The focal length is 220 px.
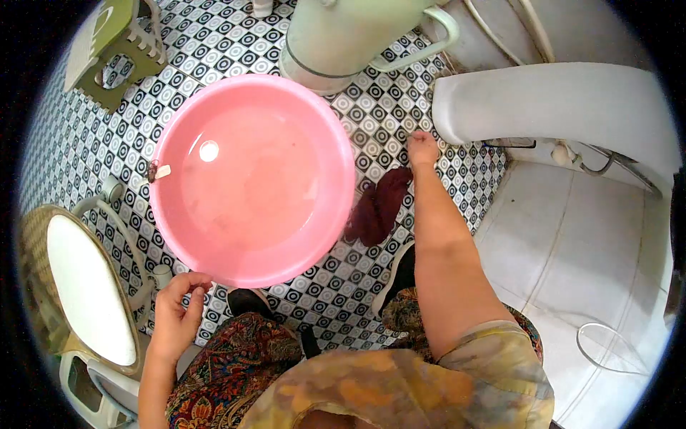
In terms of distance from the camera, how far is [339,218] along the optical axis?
1.220 feet

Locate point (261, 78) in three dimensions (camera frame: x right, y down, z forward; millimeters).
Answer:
(-144, -223, 263)

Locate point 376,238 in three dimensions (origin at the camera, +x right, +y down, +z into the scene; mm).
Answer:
(50, 36, 513)

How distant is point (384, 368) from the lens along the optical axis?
19.4cm

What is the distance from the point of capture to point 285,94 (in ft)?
0.993

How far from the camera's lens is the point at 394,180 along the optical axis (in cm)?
49.3

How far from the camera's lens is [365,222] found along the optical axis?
1.616 feet

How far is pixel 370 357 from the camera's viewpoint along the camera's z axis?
214 mm

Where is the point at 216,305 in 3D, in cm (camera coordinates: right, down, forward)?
(-31.7, 18.9, 40.5)

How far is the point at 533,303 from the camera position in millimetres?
400

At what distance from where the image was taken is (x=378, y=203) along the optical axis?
1.620ft

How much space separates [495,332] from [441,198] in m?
0.228

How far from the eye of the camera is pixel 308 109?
340mm
